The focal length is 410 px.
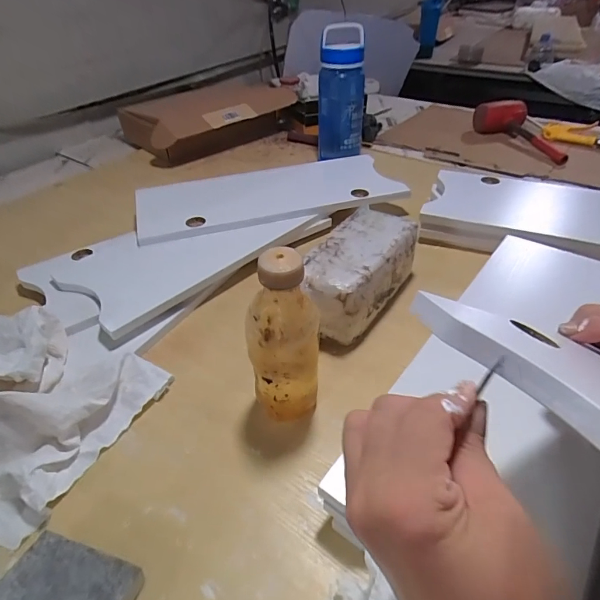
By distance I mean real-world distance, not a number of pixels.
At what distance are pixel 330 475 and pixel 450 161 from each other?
0.966m

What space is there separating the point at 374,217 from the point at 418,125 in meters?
0.875

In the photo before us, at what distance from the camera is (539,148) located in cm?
111.5

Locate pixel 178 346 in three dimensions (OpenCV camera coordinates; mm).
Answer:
(-167, 64, 565)

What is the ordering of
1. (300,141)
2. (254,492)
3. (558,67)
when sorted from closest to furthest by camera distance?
(254,492) < (300,141) < (558,67)

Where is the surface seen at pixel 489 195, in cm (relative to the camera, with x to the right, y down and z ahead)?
(36.6, -20.2, 79.6)

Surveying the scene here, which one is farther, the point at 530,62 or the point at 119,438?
the point at 530,62

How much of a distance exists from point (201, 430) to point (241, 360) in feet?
0.375

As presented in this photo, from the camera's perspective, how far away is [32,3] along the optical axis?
1093 millimetres

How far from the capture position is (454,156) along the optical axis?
3.627ft

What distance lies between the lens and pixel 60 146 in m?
1.158

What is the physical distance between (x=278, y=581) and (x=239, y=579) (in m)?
0.034

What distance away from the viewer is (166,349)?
1.830 feet

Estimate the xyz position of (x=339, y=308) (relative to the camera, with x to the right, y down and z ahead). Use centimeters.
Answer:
(5.0, 1.1, 52.1)

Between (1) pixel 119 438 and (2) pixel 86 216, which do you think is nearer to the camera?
(1) pixel 119 438

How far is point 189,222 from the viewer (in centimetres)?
72.2

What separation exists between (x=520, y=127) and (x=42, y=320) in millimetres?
1297

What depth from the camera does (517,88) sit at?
1.993 m

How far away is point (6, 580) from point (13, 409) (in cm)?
15.2

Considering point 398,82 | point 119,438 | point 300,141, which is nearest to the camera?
point 119,438

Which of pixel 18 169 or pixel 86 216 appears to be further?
pixel 18 169

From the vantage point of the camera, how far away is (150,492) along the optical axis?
0.413 metres

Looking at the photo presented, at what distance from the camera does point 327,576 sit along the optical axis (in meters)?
0.345
